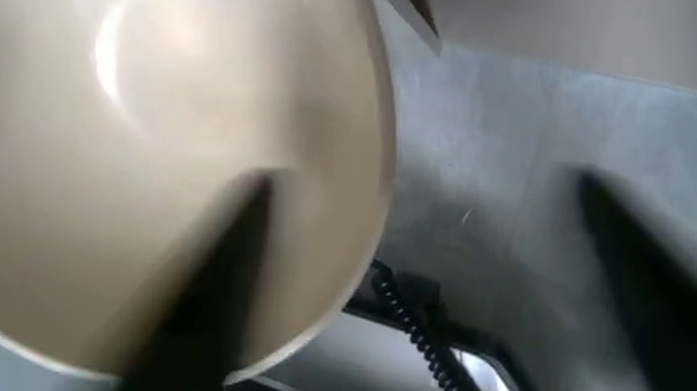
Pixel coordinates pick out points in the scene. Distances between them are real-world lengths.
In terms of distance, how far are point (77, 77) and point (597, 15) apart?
1.816 ft

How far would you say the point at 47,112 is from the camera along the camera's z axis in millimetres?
162

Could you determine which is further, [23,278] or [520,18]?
[520,18]

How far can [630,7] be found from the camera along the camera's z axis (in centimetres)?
53.9

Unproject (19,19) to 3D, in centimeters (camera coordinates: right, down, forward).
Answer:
(-9.0, -4.9, 15.1)

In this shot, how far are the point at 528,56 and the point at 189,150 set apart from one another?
1.691 ft

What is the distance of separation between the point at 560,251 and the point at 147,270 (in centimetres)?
62.6

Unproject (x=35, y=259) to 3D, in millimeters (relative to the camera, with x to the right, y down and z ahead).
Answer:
(-90, 19, 159)

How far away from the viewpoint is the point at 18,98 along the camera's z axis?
158mm

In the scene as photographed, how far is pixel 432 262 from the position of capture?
2.480ft

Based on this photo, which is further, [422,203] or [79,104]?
[422,203]

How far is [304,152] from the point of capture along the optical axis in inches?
6.07

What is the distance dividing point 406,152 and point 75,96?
1.971 feet

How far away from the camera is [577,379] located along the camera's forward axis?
70.7 cm

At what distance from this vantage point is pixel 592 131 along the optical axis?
2.114 ft

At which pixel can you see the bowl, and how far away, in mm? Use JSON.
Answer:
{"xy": [120, 114], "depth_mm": 170}

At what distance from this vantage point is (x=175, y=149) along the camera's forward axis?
0.17 metres
